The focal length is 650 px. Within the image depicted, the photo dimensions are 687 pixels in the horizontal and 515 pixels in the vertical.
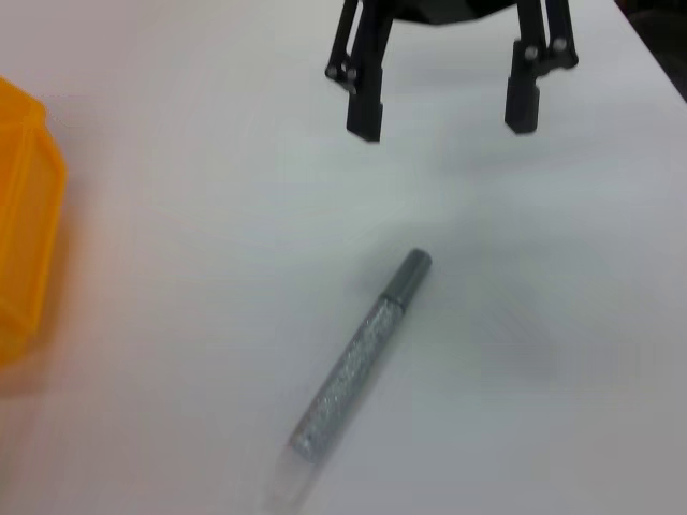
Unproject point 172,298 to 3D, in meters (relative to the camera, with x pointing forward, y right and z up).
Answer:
(0.335, -0.084, -0.020)

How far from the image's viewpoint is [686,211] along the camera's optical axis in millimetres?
327

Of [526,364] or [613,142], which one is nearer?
[526,364]

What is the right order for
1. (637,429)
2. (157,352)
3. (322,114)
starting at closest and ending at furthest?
(637,429), (157,352), (322,114)

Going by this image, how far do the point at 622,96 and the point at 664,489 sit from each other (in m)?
0.227

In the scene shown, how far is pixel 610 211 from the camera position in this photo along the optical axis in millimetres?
333

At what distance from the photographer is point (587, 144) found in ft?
1.188

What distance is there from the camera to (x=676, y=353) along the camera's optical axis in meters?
0.283

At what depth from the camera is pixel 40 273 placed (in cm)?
30.7

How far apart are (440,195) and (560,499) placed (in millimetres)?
164

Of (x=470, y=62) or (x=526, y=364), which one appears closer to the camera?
(x=526, y=364)

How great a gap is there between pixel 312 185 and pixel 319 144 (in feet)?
0.108

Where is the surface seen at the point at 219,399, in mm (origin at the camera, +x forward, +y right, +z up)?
(297, -53, -63)

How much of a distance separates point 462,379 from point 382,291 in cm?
5.5

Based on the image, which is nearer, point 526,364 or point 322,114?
point 526,364

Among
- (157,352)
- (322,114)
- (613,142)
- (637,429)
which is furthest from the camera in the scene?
(322,114)

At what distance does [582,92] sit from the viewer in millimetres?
387

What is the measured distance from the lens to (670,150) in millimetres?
352

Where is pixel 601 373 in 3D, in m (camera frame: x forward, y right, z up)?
(0.282, 0.113, -0.049)

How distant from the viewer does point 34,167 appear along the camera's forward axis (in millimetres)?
321

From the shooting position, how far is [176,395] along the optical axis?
30.1cm

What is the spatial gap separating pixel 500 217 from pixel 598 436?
0.394 ft

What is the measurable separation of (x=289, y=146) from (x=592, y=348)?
8.05 inches
